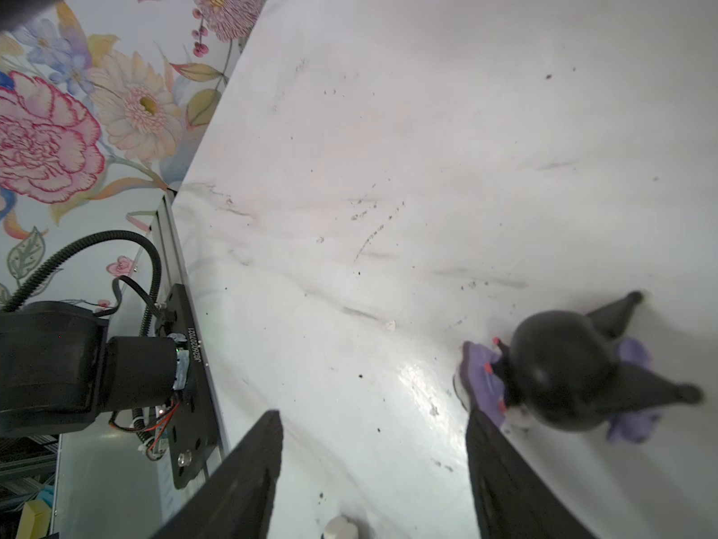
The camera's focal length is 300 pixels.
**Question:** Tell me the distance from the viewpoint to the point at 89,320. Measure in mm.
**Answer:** 258 mm.

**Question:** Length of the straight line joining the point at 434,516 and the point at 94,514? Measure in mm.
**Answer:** 529 mm.

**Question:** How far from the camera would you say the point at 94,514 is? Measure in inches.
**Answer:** 17.2 in.

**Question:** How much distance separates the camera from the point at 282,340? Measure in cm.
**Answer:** 23.5 cm.

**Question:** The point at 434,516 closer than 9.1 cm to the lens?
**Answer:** No.

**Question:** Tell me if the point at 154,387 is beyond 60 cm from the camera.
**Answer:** No.

